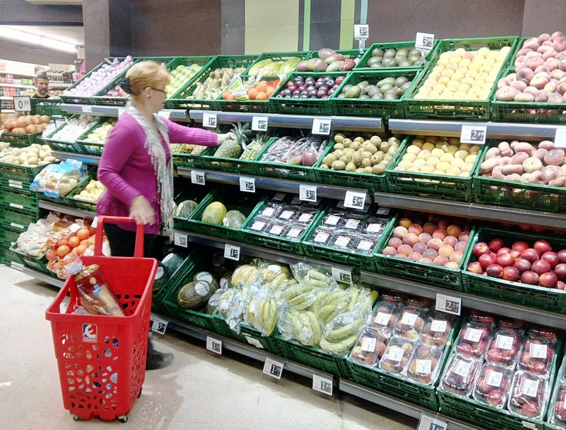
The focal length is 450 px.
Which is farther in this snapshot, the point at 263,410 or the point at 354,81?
the point at 354,81

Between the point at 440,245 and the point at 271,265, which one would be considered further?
the point at 271,265

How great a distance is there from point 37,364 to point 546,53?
11.9 ft

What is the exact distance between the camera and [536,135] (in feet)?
7.27

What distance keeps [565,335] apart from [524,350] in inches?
11.2

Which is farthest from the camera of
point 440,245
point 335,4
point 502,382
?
point 335,4

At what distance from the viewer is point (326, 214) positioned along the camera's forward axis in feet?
9.94

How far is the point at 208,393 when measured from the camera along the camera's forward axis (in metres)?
2.68

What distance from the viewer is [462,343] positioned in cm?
232

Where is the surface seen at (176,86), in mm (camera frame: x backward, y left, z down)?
(-4102, 966, -1165)

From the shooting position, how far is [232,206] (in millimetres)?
3646

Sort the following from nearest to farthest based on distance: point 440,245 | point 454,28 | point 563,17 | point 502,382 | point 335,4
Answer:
point 502,382 → point 440,245 → point 563,17 → point 454,28 → point 335,4

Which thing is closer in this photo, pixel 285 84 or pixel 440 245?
pixel 440 245

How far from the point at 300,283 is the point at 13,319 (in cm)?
240

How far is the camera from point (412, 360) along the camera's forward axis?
2.30 meters

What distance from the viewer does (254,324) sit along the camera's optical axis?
8.89 ft

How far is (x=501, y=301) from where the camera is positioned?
2.21m

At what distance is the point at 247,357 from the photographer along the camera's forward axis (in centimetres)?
309

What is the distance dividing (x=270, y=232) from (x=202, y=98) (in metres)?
1.38

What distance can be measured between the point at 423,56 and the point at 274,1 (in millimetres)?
2229

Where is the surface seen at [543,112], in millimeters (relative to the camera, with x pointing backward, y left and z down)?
(-2199, -1268, -500)

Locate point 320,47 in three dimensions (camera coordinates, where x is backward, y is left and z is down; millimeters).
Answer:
(-4516, -374, -1679)

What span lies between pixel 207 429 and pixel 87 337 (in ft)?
2.58
